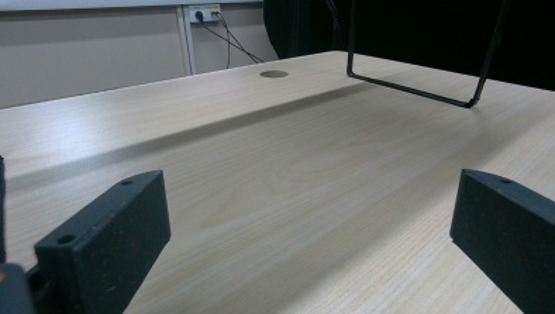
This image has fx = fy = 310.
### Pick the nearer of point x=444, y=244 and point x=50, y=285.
point x=50, y=285

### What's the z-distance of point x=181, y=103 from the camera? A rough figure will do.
0.45 metres

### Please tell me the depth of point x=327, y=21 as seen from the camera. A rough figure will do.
1.50 metres

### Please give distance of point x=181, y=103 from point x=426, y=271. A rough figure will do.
0.38 metres

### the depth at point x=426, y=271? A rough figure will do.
0.17 metres

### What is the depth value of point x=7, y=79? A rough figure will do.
1.21 metres

